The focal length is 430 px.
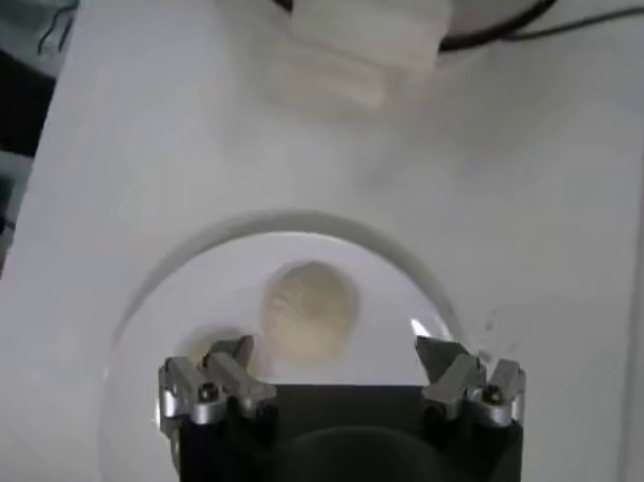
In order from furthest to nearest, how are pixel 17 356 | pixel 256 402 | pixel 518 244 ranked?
pixel 518 244 > pixel 17 356 > pixel 256 402

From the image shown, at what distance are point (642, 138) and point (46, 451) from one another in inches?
24.38

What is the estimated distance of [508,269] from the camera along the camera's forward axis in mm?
404

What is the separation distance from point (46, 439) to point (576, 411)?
0.461 m

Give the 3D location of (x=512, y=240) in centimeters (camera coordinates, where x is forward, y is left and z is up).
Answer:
(40.8, -18.0, 0.1)

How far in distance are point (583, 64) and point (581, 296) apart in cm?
23.5

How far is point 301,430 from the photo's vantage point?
0.456 ft

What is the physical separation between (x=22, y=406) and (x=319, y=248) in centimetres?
27.5

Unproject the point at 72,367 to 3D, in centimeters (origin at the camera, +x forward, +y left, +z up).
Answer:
(35.1, 20.8, -10.5)

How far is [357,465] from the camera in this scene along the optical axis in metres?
0.121

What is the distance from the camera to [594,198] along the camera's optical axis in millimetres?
422

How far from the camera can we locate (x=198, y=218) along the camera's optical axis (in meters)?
0.378

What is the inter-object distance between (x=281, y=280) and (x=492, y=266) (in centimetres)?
19.7

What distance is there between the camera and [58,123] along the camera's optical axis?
0.377 m

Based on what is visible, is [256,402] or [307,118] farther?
[307,118]

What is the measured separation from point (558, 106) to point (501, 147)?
7.7cm

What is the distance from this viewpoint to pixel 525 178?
417 mm

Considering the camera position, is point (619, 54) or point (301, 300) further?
point (619, 54)

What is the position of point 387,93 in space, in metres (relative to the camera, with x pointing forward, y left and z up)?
(0.395, -0.060, 0.135)

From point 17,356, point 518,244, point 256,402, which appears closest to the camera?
point 256,402

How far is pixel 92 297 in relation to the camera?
36.0cm

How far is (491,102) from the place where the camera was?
42.2 centimetres

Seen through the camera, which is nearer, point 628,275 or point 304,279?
point 304,279
